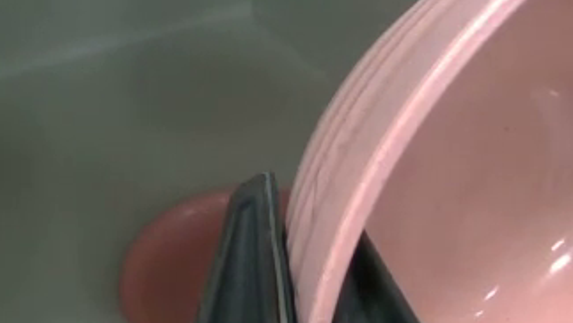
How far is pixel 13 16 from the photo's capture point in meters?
0.603

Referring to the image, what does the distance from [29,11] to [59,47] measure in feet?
0.154

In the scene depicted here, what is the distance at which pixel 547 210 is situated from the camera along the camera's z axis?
0.164 m

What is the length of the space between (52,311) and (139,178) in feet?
0.452

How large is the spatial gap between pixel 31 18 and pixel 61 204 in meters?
0.280

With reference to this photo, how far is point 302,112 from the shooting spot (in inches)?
21.58

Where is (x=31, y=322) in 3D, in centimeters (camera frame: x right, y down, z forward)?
(-15.7, 9.8, 34.0)

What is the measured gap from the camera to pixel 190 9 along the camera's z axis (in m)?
0.693

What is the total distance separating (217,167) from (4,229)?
16.8cm

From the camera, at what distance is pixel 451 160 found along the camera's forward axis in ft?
0.483

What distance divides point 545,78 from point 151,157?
1.229 feet

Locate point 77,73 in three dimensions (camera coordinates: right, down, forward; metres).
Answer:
(-0.203, -0.084, 0.566)

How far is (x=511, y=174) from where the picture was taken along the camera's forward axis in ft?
0.516

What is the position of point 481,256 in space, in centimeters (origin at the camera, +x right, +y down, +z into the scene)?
(5.4, 2.6, 16.2)

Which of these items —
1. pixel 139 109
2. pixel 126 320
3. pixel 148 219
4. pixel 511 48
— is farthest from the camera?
pixel 139 109

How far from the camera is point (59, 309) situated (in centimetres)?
35.0

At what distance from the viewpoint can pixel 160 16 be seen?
677 mm

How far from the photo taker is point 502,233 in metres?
0.163

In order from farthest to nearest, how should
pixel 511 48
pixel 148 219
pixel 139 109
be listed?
1. pixel 139 109
2. pixel 148 219
3. pixel 511 48

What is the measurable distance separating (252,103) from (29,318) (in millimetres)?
286

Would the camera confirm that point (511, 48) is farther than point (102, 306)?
No

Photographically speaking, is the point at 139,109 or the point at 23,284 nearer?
the point at 23,284

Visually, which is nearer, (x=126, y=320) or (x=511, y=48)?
(x=511, y=48)
